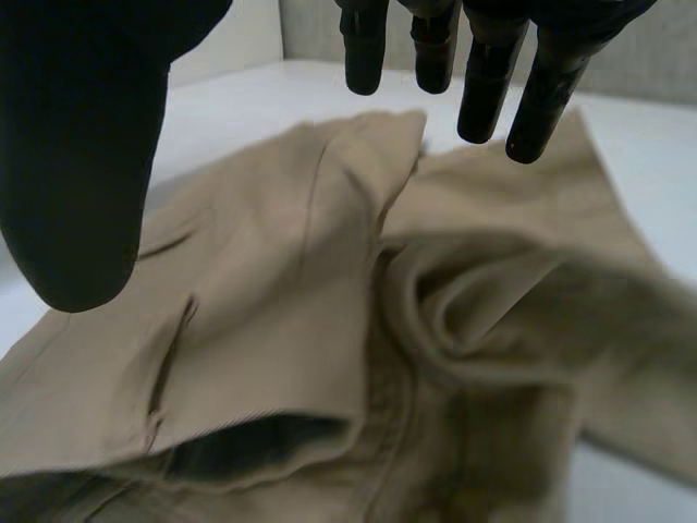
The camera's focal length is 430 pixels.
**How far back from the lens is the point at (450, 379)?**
Approximately 21.9 centimeters.

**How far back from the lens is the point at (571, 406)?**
Approximately 19.8 centimeters.

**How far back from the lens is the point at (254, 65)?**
Approximately 86.7 centimeters.

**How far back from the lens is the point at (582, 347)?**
Approximately 23.3 centimeters.

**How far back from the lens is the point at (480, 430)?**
Approximately 19.9 centimeters.

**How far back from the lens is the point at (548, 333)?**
Approximately 24.0 centimeters.

